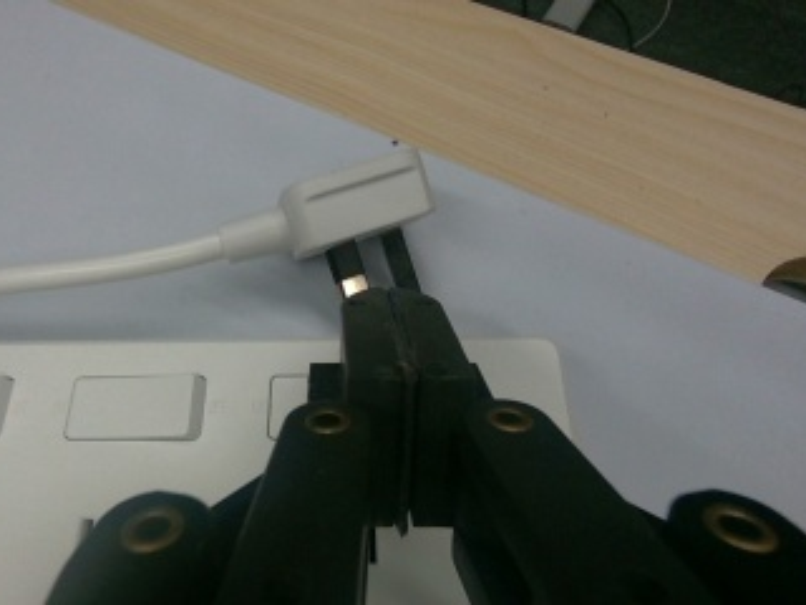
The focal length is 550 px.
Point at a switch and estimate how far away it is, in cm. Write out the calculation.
Location: (127, 409)
Edge pixels: (71, 407), (202, 407)
Apparent size = 202 - 71 = 131 px
Real size ≈ 2.9 cm
Distance = focal length × real size / apparent size = 550 × 2.9 / 131 = 12.2 cm
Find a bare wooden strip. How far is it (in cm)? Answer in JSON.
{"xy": [731, 175], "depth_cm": 19.1}
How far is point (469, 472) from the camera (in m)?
0.07
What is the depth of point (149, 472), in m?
0.11
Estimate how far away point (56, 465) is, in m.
0.11
